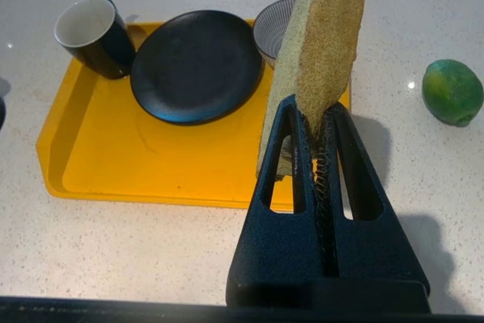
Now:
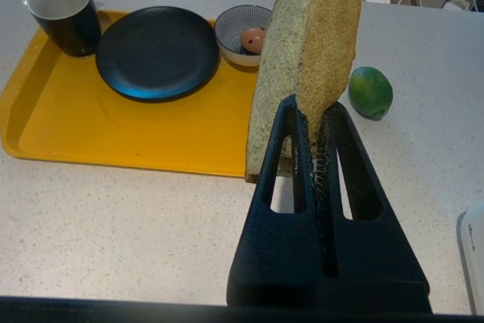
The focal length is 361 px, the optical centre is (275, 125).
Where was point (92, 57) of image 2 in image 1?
[128, 79]
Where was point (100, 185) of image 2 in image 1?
[142, 225]
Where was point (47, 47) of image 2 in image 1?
[83, 73]
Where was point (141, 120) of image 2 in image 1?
[181, 147]
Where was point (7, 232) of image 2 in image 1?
[54, 280]
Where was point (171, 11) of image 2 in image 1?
[205, 16]
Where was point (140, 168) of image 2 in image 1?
[182, 204]
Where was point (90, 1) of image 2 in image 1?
[116, 20]
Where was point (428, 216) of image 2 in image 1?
out of view
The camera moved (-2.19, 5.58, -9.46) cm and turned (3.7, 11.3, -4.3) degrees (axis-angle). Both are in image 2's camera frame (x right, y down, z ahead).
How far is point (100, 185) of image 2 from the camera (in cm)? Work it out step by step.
Match in image 1: (142, 225)
Lens distortion: small
Without the rotation = (142, 225) rotated by (-3.7, -11.3, 4.3) degrees = (40, 248)
Parallax in y = 248 - 185 = 63 px
Pixels from centre = 248 - 125 = 123 px
Depth = (focal length × move down - pixels from centre × move ahead) / parallax = (361 × 5.58 - 123 × (-9.46)) / 63 = (2014.38 - (-1163.58)) / 63 = 3177.96 / 63 = 50.4 cm
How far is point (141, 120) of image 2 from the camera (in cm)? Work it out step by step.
Match in image 1: (181, 147)
Lens distortion: small
Without the rotation = (181, 147) rotated by (-3.7, -11.3, 4.3) degrees = (97, 163)
Parallax in x = 97 - 141 = -44 px
Pixels from centre = 97 - 275 = -178 px
Depth = (focal length × move right - pixels from centre × move ahead) / parallax = (361 × (-2.19) - (-178) × (-9.46)) / (-44) = (-790.59 - 1683.88) / (-44) = -2474.47 / (-44) = 56.2 cm
